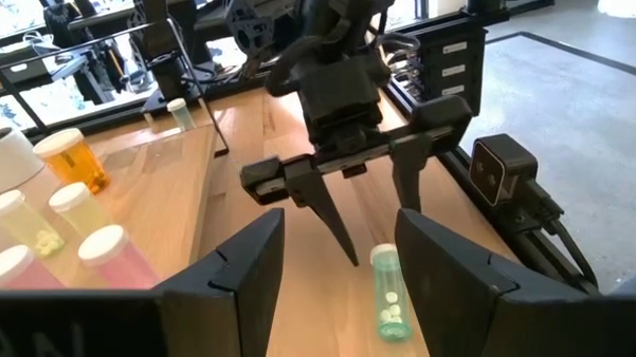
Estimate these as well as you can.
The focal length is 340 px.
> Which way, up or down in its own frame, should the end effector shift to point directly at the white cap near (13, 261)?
down
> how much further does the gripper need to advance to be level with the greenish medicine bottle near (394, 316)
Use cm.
8.8
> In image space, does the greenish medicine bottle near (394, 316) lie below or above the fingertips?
Below
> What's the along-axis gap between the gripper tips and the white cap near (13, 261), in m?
0.082
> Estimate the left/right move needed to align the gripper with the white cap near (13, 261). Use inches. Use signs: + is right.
-7.7
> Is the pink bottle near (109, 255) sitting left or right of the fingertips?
left
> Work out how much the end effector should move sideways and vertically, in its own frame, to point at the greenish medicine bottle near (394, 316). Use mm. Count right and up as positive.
48, -118
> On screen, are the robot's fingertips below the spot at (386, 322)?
No
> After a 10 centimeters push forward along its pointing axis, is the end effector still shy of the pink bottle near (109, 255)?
No
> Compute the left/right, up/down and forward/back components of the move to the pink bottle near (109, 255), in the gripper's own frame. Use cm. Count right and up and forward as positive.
-13.0, -6.2, 7.7
